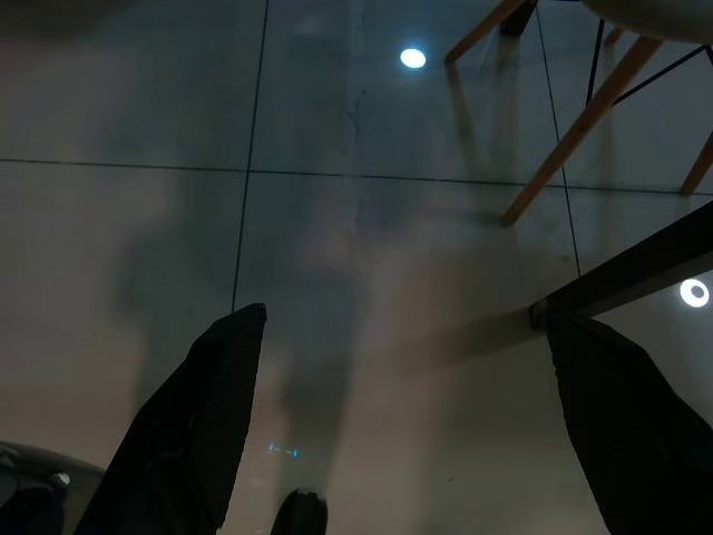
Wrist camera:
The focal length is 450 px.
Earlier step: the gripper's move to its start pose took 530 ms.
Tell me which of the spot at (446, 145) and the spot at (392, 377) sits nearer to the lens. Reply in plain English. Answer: Of the spot at (446, 145) and the spot at (392, 377), the one in front from the camera's view is the spot at (392, 377).
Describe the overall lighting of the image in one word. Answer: Dim
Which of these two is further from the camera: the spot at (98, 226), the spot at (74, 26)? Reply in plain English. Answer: When the spot at (98, 226) and the spot at (74, 26) are compared by camera distance, the farther is the spot at (74, 26).
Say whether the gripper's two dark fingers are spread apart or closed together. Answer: The two dark fingers are spread apart.
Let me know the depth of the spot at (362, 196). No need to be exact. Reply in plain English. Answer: Along the camera's viewing axis, the spot at (362, 196) is 81 cm out.
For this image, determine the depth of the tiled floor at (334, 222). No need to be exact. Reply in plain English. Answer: The tiled floor at (334, 222) is at a depth of 78 cm.
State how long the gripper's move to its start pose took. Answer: 530 ms
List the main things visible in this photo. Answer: The photo shows a shiny tiled floor, angled wooden chair legs, a dark furniture leg, two black gripper fingers and reflections of lights.
